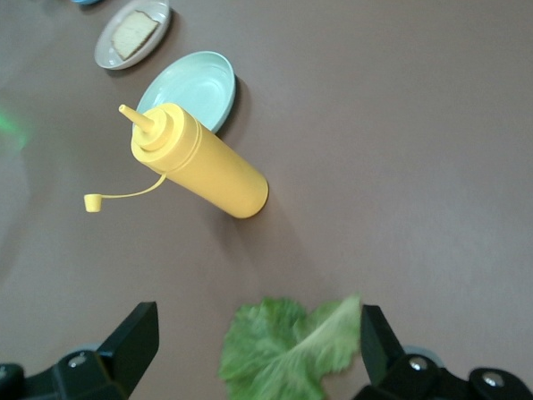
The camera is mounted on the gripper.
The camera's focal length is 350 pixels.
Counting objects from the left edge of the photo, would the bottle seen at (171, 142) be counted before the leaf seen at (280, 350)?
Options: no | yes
yes
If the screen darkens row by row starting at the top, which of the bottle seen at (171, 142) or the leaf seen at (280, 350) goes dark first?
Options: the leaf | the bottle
the bottle
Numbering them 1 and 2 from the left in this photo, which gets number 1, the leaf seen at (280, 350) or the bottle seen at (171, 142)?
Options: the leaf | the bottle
the bottle
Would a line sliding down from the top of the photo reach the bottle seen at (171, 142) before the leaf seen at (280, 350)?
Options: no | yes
yes
